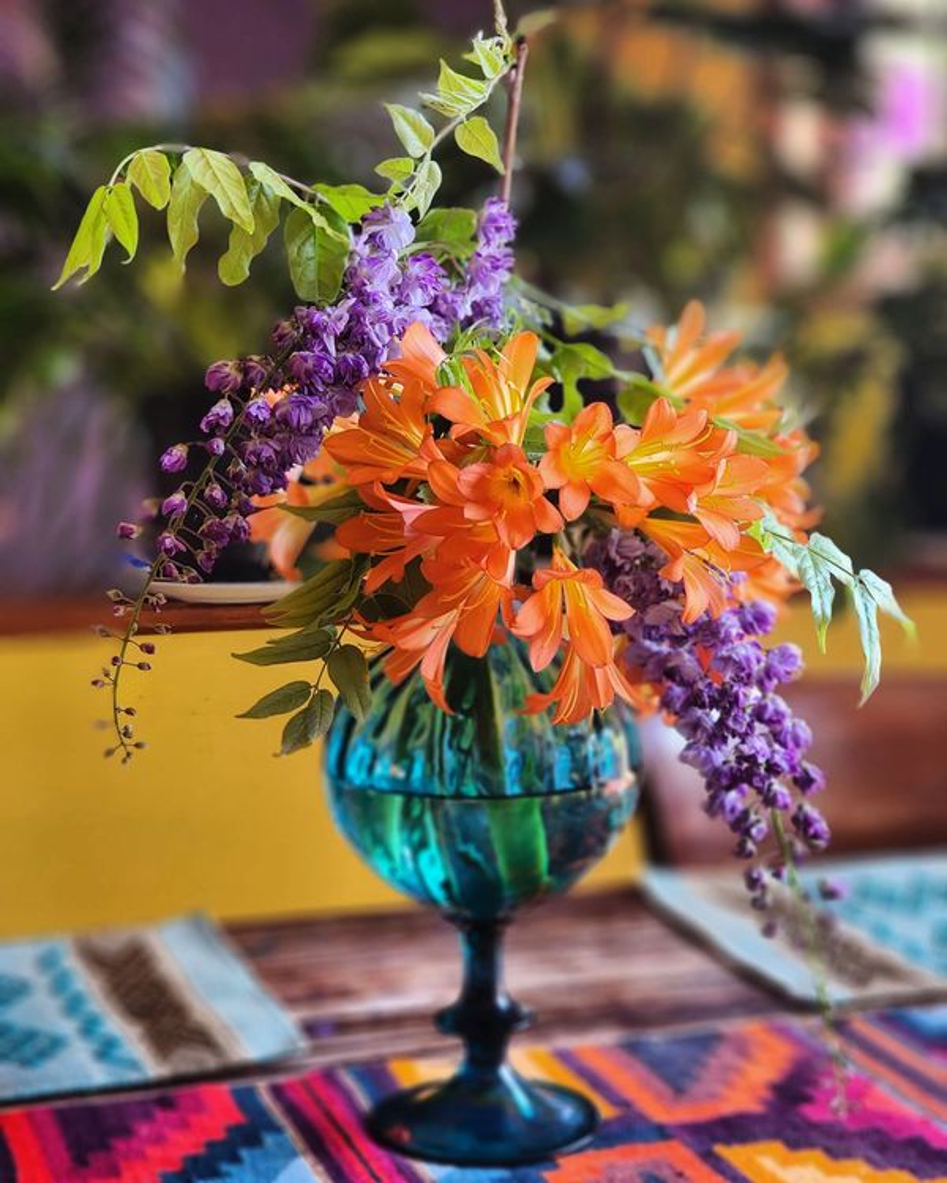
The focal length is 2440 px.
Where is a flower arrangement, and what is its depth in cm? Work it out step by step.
Position in the image: (490, 472)
Endpoints: (111, 182), (818, 775)
Apparent size = √((818 − 111)² + (775 − 182)²) = 923 px
True size ≈ 41.7 cm
Distance = focal length × true size ÷ apparent size = 2440 × 41.7 ÷ 923 = 110.2 cm
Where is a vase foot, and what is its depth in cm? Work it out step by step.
Position in the image: (483, 1120)
Endpoints: (366, 1123), (597, 1119)
Apparent size = √((597 − 366)² + (1123 − 1119)²) = 231 px
True size ≈ 11.9 cm
Distance = focal length × true size ÷ apparent size = 2440 × 11.9 ÷ 231 = 125.7 cm
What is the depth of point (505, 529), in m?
1.053
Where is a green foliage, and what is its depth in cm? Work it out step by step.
Position in the image: (821, 589)
Endpoints: (767, 514), (879, 677)
Apparent size = √((879 − 767)² + (677 − 514)²) = 198 px
True size ≈ 9.0 cm
Distance = focal length × true size ÷ apparent size = 2440 × 9.0 ÷ 198 = 110.9 cm
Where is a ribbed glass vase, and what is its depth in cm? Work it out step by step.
Position in the image: (479, 866)
Endpoints: (479, 663), (483, 1164)
Apparent size = √((483 − 479)² + (1164 − 663)²) = 501 px
True size ≈ 25.3 cm
Distance = focal length × true size ÷ apparent size = 2440 × 25.3 ÷ 501 = 123.2 cm
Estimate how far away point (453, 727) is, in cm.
121.0
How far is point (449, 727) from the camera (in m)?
1.211
